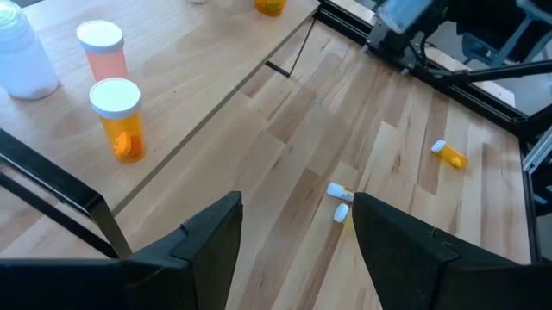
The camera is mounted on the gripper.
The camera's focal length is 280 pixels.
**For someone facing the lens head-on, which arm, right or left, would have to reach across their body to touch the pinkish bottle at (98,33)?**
left

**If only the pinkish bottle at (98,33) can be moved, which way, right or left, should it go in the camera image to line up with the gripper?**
right

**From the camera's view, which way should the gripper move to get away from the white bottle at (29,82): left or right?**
right

